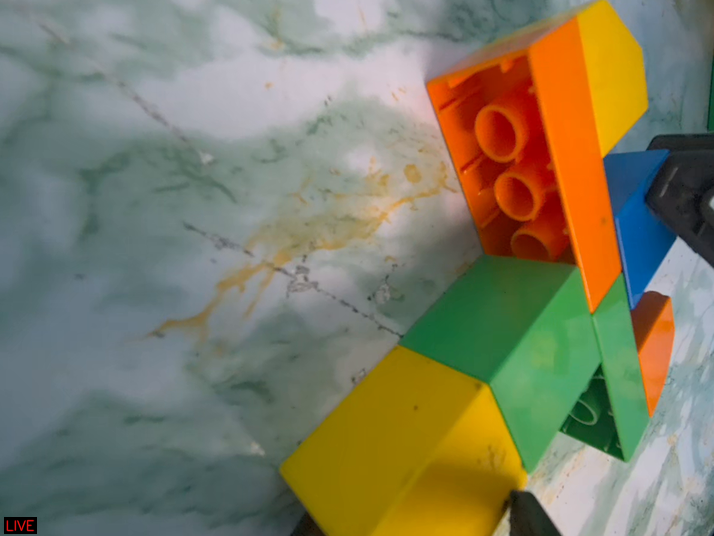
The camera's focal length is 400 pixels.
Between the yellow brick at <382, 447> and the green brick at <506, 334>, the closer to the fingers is the yellow brick.
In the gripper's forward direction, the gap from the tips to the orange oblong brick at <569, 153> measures 33 millimeters.
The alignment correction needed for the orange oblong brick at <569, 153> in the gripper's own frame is 35 millimeters right and 71 millimeters up.
